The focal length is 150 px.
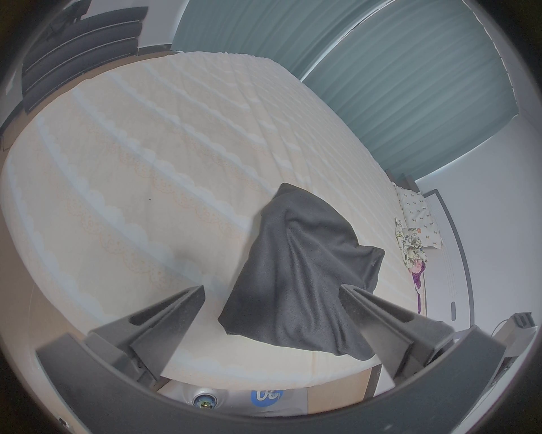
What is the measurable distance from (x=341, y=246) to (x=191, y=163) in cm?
26.0

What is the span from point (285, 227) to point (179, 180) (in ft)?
0.430

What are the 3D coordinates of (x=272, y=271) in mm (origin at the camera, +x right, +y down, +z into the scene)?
(2, 56, 145)

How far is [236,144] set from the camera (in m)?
0.214

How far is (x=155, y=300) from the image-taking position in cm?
9.3

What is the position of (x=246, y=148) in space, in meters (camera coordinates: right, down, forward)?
(-0.039, -0.111, 0.223)

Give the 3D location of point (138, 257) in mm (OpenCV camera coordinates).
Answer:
(-115, 35, 97)

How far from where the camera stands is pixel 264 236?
0.505ft

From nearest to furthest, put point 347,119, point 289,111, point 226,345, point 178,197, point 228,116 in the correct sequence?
point 226,345 < point 178,197 < point 228,116 < point 289,111 < point 347,119

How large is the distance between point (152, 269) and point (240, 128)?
0.247 m

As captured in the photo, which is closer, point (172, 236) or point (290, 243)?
point (172, 236)

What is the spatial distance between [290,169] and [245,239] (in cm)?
16.4

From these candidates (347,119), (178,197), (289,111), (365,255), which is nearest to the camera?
(178,197)

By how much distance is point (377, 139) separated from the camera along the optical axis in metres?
1.247

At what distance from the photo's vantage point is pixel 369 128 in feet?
3.939

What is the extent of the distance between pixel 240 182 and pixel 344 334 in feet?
0.882

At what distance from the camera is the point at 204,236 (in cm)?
14.0

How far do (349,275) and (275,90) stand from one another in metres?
0.598

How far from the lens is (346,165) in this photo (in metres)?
0.482

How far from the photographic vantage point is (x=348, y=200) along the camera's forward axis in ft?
1.217

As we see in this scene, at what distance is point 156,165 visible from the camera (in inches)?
5.24

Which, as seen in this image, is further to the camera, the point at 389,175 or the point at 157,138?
the point at 389,175

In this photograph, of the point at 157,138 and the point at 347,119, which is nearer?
the point at 157,138
